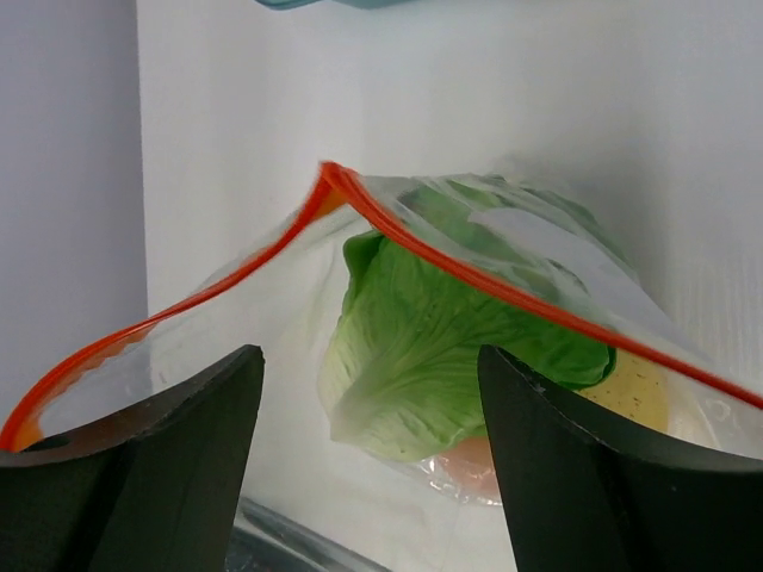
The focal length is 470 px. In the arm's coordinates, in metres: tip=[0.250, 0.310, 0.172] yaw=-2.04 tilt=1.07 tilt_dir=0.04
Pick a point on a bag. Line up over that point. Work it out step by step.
Bag: pixel (227, 310)
Going straight down, the gripper lands at: (451, 341)
Offset right in the picture ~ -0.339 m
Offset up in the picture ~ -0.002 m
Picture right, in the arm's axes = (cos(yaw), sin(yaw)) = (cos(-2.04), sin(-2.04)) = (-0.452, -0.892)
Picture up, in the arm's axes = (-sin(yaw), cos(yaw)) = (0.892, -0.452)
Move = offset right * picture right + offset up * picture up = -0.339 * (-0.452, -0.892) + (-0.002) * (0.892, -0.452) = (0.151, 0.303) m
Target = tip + move = (0.250, 0.310) + (0.151, 0.303) = (0.401, 0.613) m
Distance to move = sqrt(0.151**2 + 0.303**2) = 0.339 m
Lined up to begin with (within 0.02 m)? 0.339 >= 0.02, so no
